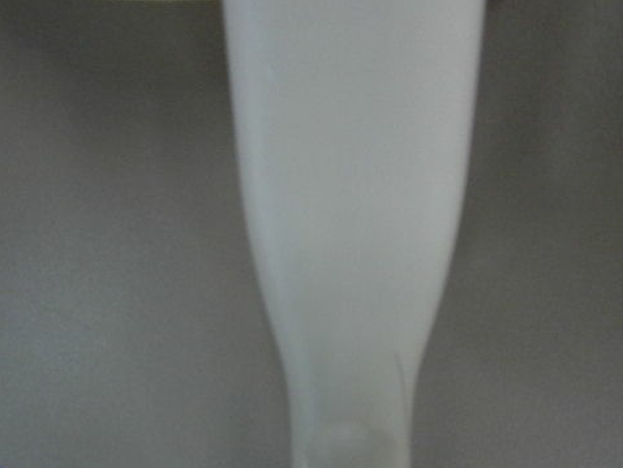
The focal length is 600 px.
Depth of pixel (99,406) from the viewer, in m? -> 0.265 m.
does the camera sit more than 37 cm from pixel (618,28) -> No.
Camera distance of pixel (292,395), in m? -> 0.130 m.
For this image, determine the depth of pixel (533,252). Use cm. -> 17.4 cm.
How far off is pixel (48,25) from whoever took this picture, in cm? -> 21.6 cm.
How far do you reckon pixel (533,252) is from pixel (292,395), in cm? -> 8.5 cm.
